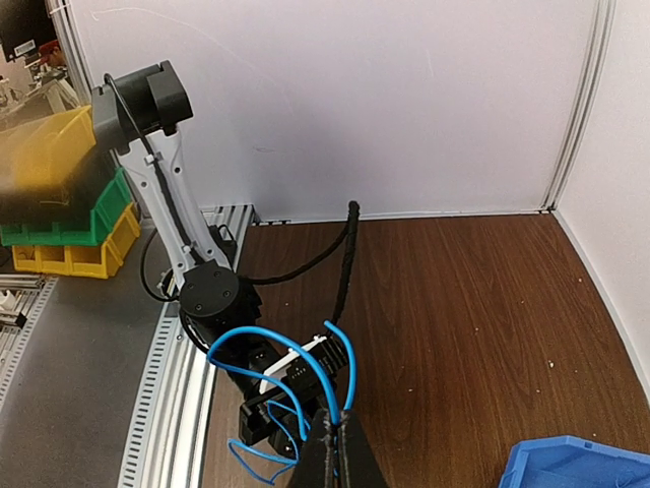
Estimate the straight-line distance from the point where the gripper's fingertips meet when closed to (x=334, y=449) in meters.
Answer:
0.019

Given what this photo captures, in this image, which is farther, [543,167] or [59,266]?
[543,167]

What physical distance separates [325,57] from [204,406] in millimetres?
593

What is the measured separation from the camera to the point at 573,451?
271mm

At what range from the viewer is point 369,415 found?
429 mm

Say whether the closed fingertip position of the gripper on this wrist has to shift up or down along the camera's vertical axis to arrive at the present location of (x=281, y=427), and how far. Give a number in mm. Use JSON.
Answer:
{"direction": "down", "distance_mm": 98}

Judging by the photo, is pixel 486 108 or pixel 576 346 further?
pixel 486 108

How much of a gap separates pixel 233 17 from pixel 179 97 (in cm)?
32.4

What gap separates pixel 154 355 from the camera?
50.3cm

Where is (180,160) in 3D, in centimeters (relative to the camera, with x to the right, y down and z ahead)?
(-13.5, -7.4, 28.6)

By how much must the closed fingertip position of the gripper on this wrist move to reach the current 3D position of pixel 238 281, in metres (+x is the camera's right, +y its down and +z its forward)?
(-0.081, -0.021, 0.199)

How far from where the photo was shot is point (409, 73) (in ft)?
1.824

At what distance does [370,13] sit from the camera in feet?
1.580

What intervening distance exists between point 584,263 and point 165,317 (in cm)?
84.5

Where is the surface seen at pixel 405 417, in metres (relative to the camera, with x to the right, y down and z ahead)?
(0.103, 0.239, 0.421)

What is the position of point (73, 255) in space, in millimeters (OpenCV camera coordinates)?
(-550, 29, 599)

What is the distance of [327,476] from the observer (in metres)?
0.061

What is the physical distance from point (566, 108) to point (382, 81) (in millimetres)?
412

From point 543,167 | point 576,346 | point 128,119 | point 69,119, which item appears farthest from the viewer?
point 543,167

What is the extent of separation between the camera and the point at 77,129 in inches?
19.64

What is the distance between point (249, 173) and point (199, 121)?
0.155 metres

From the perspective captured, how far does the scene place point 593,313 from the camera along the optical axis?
49.7cm

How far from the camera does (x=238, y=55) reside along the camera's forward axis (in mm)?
529

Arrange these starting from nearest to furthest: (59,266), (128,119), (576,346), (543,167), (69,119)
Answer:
(128,119)
(576,346)
(69,119)
(59,266)
(543,167)

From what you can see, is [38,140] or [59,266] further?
[59,266]

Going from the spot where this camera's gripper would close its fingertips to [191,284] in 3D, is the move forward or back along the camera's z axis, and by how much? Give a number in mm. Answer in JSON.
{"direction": "forward", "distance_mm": 198}

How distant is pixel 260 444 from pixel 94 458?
0.892ft
